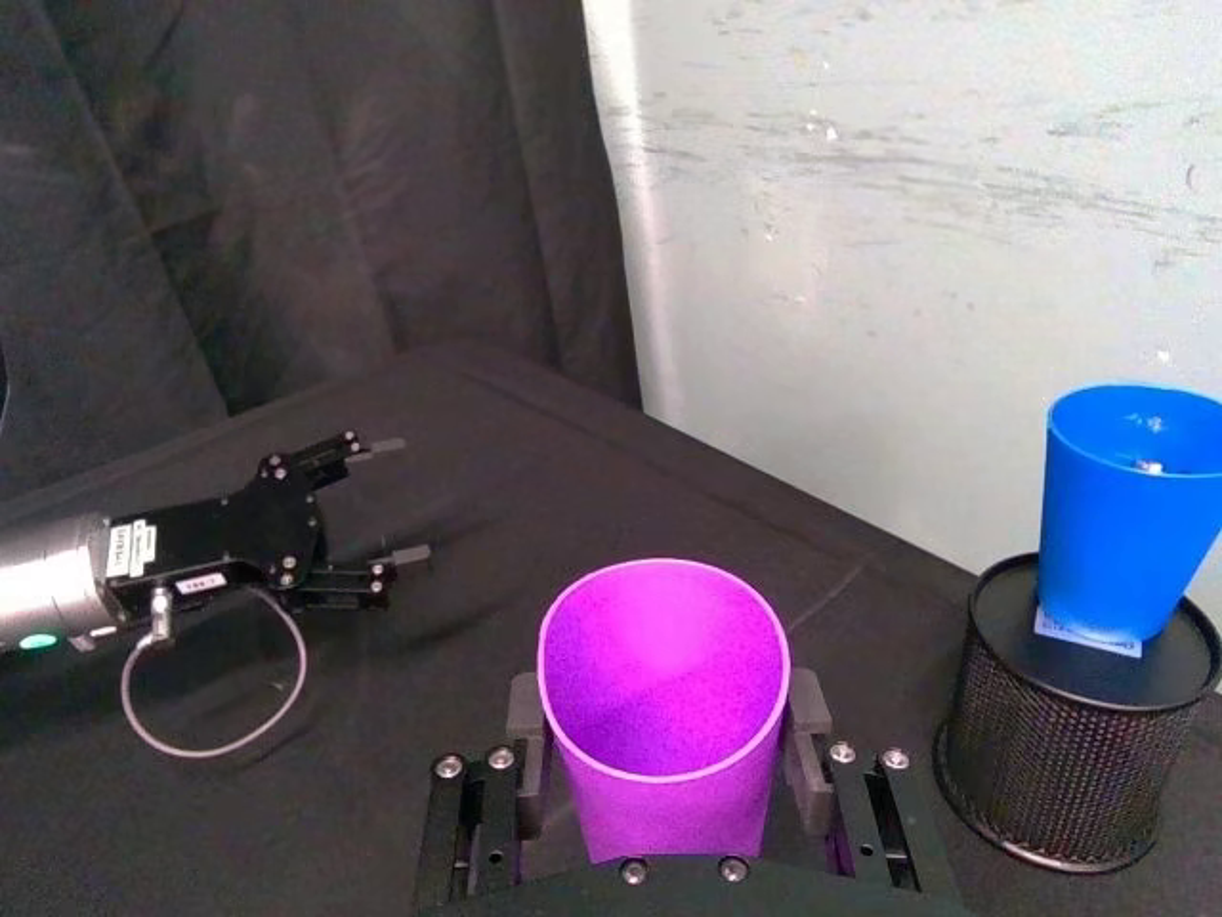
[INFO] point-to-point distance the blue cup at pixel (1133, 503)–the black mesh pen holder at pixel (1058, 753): 4.0 in
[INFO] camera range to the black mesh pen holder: 10.8 in
